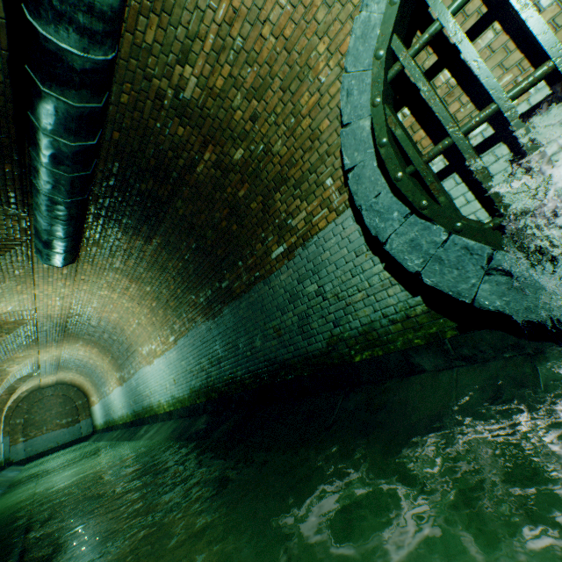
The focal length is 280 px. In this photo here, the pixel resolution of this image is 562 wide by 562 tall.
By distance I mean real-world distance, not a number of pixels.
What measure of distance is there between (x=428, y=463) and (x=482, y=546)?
1.74 feet

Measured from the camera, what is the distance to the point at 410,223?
248cm

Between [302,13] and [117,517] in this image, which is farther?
[117,517]

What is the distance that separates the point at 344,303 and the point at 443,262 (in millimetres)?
1318

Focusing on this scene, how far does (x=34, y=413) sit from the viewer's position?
20.3 metres

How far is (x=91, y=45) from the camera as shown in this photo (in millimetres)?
2295

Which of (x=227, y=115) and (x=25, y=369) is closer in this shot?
(x=227, y=115)

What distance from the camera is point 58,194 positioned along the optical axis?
3.61 m

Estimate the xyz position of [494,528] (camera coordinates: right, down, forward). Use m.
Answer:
(0.91, 1.05, 1.19)

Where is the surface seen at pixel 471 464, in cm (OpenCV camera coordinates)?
(108, 104, 159)

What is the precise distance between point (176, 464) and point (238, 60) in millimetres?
5426

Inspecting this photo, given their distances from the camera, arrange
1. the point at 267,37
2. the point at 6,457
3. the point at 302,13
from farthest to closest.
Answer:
the point at 6,457 → the point at 267,37 → the point at 302,13

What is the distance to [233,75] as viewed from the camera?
337 cm

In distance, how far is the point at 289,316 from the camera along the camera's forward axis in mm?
4180

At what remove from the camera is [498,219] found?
2.11 m

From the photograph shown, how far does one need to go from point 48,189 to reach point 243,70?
2.82m

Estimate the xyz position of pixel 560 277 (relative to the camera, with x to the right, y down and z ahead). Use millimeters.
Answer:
(1807, -26, 1815)

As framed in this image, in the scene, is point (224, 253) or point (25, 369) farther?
point (25, 369)

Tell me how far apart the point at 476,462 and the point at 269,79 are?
3988 mm

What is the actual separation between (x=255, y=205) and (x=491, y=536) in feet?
13.3

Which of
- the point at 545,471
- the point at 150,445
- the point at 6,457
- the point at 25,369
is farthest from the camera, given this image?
the point at 6,457

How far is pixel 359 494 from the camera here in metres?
1.73

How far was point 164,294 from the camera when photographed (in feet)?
23.9
